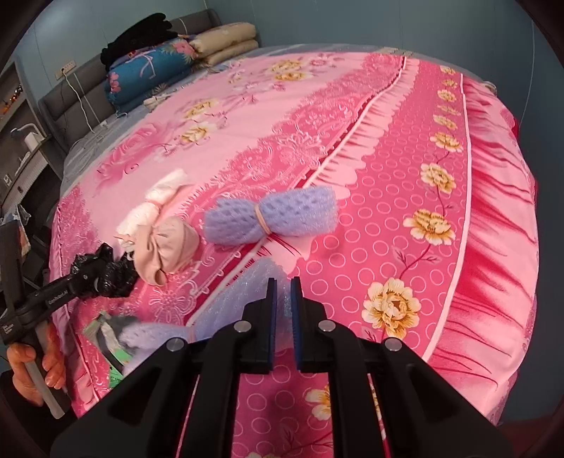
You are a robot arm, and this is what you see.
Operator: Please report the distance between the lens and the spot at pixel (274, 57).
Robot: 68.5 cm from the camera.
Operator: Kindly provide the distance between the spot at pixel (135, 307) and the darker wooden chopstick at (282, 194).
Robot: There isn't a darker wooden chopstick in this view.
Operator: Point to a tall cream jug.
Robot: I don't see any tall cream jug in this image.
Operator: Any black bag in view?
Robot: Yes.
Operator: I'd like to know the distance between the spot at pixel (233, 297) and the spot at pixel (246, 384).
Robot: Looks like 7.1 cm.
